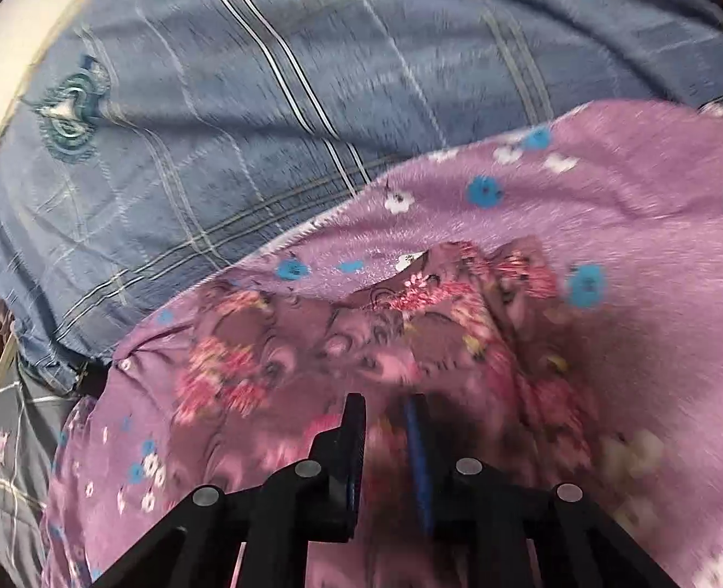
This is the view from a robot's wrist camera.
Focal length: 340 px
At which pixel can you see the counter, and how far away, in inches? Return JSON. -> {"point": null, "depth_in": null}
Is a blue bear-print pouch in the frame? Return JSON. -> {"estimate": false}
